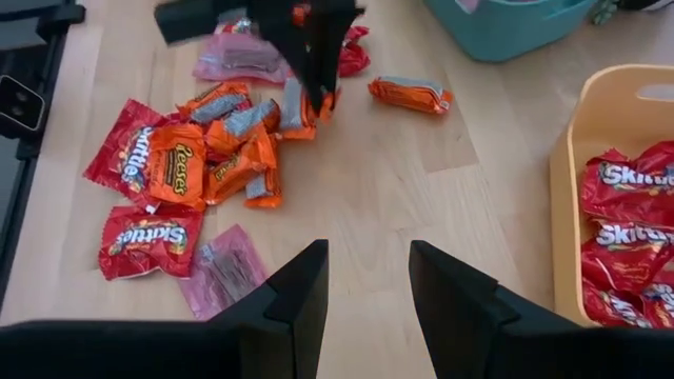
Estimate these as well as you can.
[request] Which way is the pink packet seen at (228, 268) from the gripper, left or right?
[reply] left
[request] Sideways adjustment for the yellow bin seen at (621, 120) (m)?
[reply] 0.209 m right
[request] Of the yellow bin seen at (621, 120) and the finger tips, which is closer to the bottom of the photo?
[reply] the finger tips
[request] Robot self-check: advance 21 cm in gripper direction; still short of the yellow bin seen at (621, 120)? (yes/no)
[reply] no
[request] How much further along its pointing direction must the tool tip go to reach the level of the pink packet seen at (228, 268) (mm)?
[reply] 139 mm
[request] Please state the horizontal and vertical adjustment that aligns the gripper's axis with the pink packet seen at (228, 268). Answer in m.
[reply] 0.101 m left and 0.100 m down
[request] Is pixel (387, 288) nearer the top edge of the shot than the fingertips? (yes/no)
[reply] no
